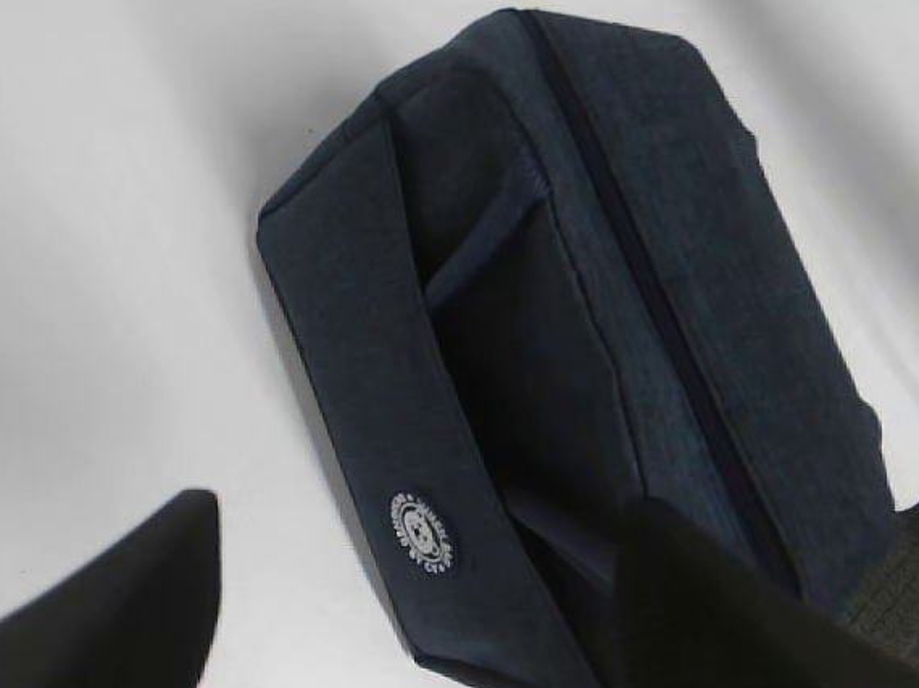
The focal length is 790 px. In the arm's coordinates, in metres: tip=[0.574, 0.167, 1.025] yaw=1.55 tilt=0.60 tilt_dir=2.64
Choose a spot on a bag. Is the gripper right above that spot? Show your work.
Bag: pixel (476, 303)
Where the gripper would land: (241, 472)
Offset right in the image ≈ 0.057 m
Offset up in the image ≈ 0.058 m
Image right, in the arm's axes = (cos(yaw), sin(yaw)) = (cos(1.55), sin(1.55)) = (0.021, 1.000)
Image up, in the arm's axes = (-sin(yaw), cos(yaw)) = (-1.000, 0.021)
Move = offset right * image right + offset up * image up = 0.057 * (0.021, 1.000) + 0.058 * (-1.000, 0.021) = (-0.057, 0.058) m
Target = tip + move = (0.574, 0.167) + (-0.057, 0.058) = (0.517, 0.225) m
Distance to move = sqrt((-0.057)^2 + 0.058^2) = 0.081 m
Lined up (within 0.02 m)? 0.081 >= 0.02, so no
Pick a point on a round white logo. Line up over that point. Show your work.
Round white logo: pixel (418, 526)
Where the gripper would land: (241, 472)
Offset right in the image ≈ 0.066 m
Offset up in the image ≈ -0.020 m
Image right, in the arm's axes = (cos(yaw), sin(yaw)) = (cos(1.55), sin(1.55)) = (0.021, 1.000)
Image up, in the arm's axes = (-sin(yaw), cos(yaw)) = (-1.000, 0.021)
Move = offset right * image right + offset up * image up = 0.066 * (0.021, 1.000) + (-0.020) * (-1.000, 0.021) = (0.021, 0.066) m
Target = tip + move = (0.574, 0.167) + (0.021, 0.066) = (0.595, 0.233) m
Distance to move = sqrt(0.021^2 + 0.066^2) = 0.069 m
Lined up before the move (within 0.02 m)? 0.069 >= 0.02, so no
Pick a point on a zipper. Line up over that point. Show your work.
Zipper: pixel (766, 542)
Where the gripper would land: (241, 472)
Offset right in the image ≈ 0.136 m
Offset up in the image ≈ -0.014 m
Image right, in the arm's axes = (cos(yaw), sin(yaw)) = (cos(1.55), sin(1.55)) = (0.021, 1.000)
Image up, in the arm's axes = (-sin(yaw), cos(yaw)) = (-1.000, 0.021)
Move = offset right * image right + offset up * image up = 0.136 * (0.021, 1.000) + (-0.014) * (-1.000, 0.021) = (0.017, 0.136) m
Target = tip + move = (0.574, 0.167) + (0.017, 0.136) = (0.591, 0.303) m
Distance to move = sqrt(0.017^2 + 0.136^2) = 0.137 m
Lined up before the move (within 0.02 m)? 0.137 >= 0.02, so no
